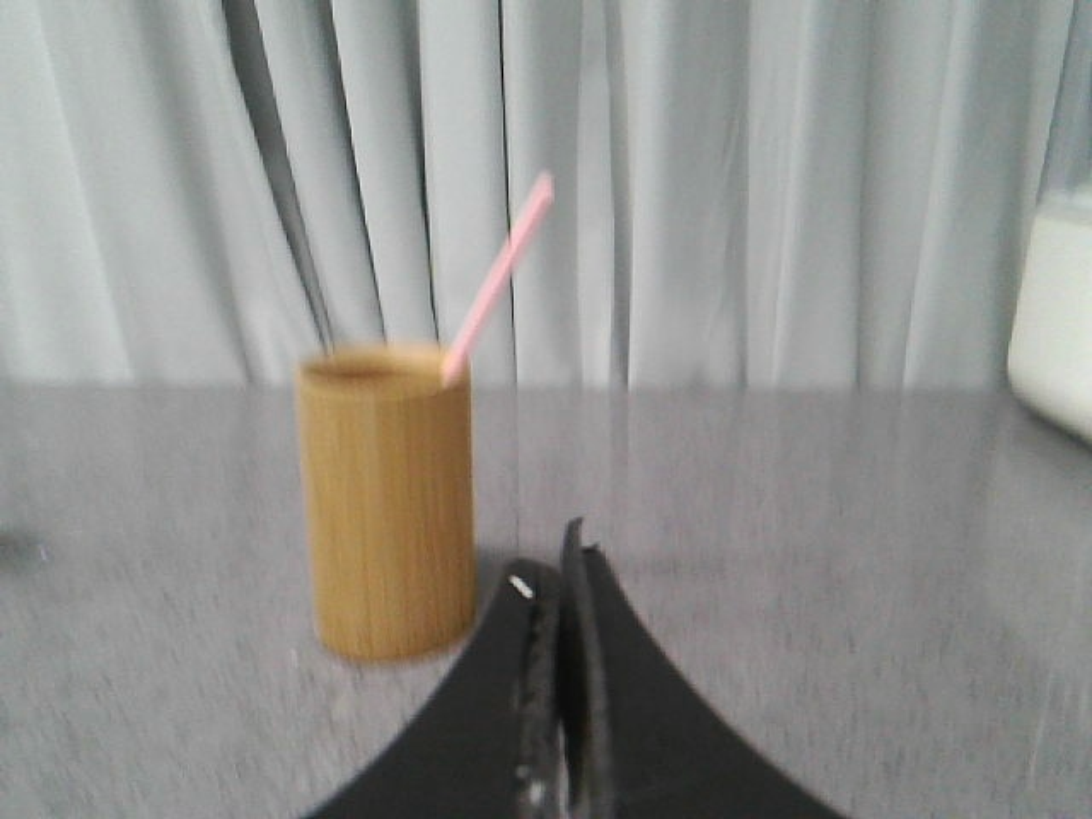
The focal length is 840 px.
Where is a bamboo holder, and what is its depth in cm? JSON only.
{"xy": [384, 434], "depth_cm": 36.2}
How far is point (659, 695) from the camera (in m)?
0.078
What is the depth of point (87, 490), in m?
0.596
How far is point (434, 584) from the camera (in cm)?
39.0
